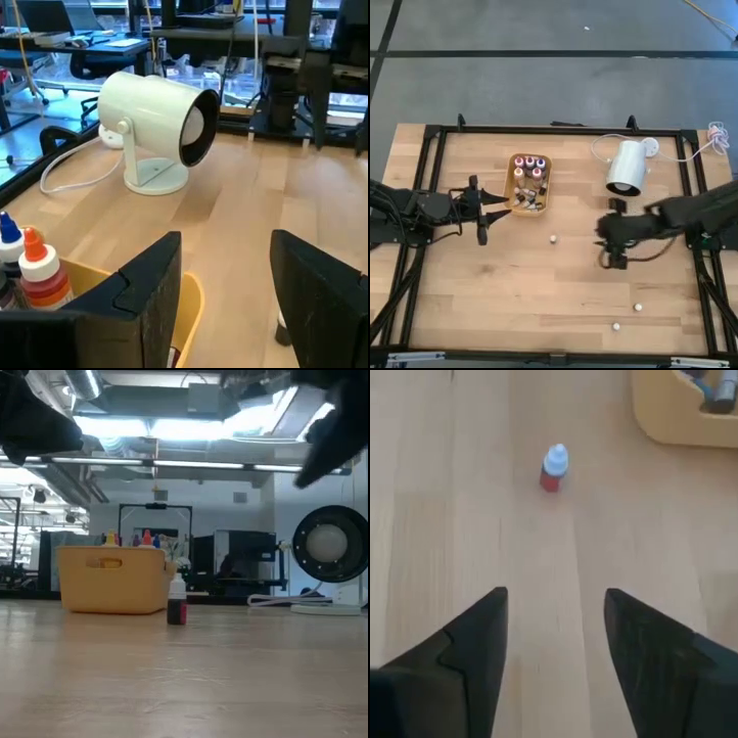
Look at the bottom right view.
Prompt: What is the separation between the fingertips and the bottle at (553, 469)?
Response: Measured at the fingertips, my distance to the bottle at (553, 469) is 150 millimetres.

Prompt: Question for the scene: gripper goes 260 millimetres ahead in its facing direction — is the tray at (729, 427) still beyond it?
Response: no

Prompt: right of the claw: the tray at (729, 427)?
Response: yes

